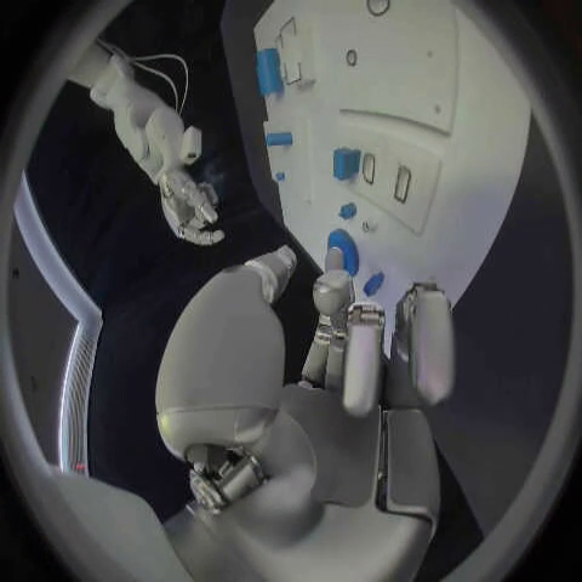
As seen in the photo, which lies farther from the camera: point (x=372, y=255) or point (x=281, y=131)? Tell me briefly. Point (x=281, y=131) is further away.
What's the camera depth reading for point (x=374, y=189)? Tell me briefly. It's 13.2 centimeters away.
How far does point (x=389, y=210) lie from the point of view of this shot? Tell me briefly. Somewhere near 12.8 centimeters.
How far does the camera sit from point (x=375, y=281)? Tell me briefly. Point (x=375, y=281) sits about 17.2 centimeters away.
